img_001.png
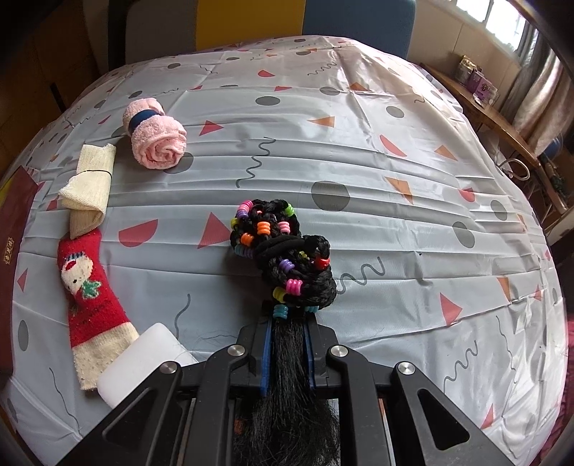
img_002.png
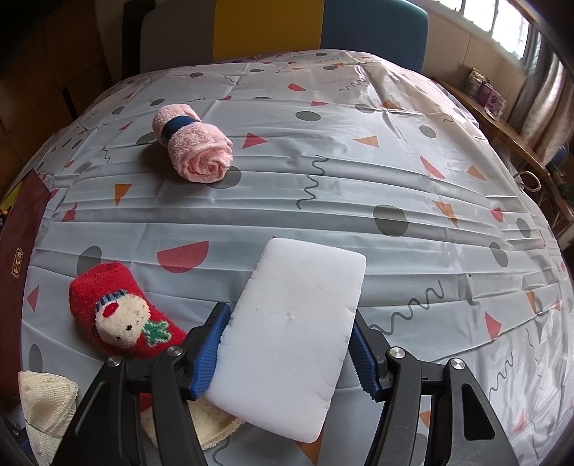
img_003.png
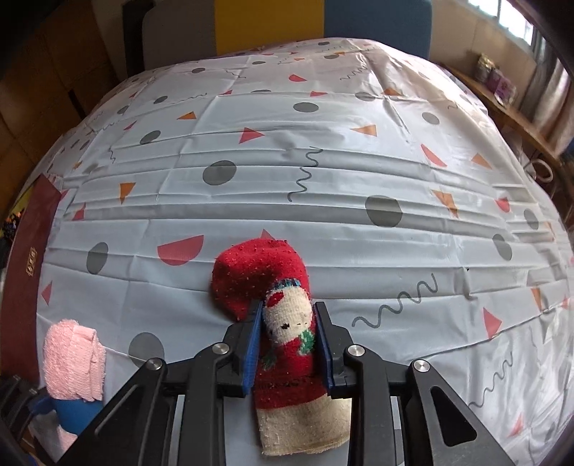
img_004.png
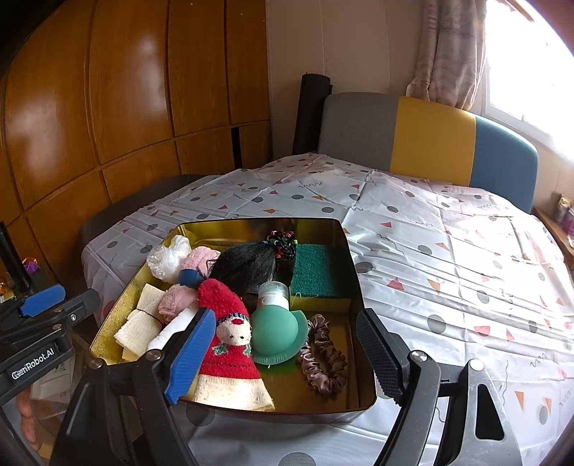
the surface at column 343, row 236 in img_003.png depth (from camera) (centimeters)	14.5
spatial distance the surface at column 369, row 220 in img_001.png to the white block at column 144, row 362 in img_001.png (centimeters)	17.3
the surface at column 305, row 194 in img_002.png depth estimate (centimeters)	16.3
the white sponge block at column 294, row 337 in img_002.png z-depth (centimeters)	9.0
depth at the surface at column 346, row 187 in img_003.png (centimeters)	16.3
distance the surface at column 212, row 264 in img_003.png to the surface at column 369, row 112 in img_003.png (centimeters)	24.8
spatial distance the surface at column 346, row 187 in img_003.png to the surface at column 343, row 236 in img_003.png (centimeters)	4.5
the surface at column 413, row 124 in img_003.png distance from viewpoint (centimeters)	20.8
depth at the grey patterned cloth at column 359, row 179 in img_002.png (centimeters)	17.5
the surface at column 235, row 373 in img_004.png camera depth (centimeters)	16.4
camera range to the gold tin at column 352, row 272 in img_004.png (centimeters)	24.0
